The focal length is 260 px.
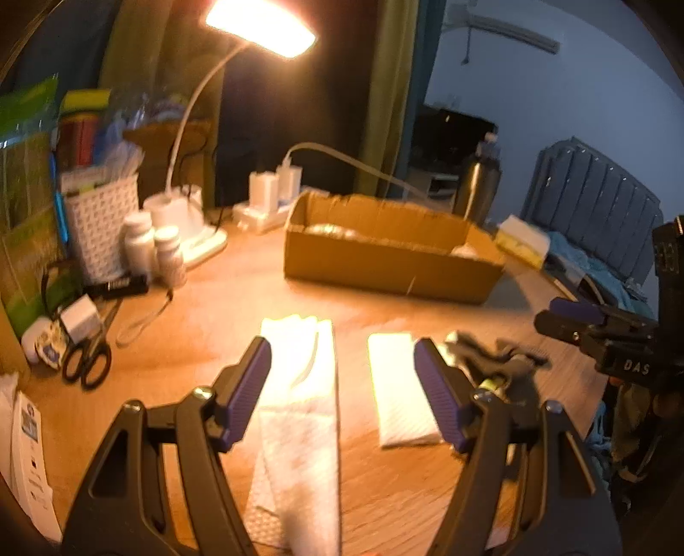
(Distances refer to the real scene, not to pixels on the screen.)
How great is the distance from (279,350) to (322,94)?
89.3 centimetres

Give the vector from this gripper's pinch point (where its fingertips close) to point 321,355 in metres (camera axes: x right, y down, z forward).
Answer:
(-0.015, 0.030, 0.077)

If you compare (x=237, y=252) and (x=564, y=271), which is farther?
(x=564, y=271)

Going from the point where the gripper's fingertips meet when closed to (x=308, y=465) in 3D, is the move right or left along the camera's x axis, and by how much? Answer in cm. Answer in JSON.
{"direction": "left", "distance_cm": 1.9}

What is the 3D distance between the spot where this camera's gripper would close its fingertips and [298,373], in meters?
0.068

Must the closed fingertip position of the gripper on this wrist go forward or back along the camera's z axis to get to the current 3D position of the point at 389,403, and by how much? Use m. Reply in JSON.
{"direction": "forward", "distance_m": 0.045}

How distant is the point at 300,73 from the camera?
64.8cm

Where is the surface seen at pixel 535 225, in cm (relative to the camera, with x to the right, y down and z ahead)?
(159.7, -41.6, 166.7)

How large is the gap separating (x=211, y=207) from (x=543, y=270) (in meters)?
0.693

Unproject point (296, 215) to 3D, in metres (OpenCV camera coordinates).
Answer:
(-0.054, -0.076, 0.317)

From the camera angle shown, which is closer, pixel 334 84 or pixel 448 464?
pixel 448 464

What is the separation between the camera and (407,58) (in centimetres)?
76.6

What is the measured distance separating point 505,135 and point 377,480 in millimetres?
2270

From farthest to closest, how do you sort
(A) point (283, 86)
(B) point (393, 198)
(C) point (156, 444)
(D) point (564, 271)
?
(B) point (393, 198), (A) point (283, 86), (D) point (564, 271), (C) point (156, 444)

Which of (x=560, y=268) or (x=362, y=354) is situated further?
(x=560, y=268)

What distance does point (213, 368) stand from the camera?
180mm

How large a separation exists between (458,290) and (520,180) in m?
2.044

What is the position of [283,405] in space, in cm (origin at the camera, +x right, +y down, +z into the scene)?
(-3.6, 8.3, 15.2)

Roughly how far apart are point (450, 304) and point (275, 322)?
0.674 feet

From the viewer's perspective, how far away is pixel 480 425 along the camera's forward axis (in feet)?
0.201

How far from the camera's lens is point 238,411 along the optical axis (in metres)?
0.074

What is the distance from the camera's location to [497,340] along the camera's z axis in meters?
0.237

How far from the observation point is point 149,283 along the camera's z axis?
0.240 metres

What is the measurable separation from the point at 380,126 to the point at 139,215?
91.9 cm

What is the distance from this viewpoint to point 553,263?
17.25 inches

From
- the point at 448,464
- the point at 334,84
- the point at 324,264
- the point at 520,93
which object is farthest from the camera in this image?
the point at 520,93

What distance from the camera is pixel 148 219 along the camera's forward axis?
222 millimetres
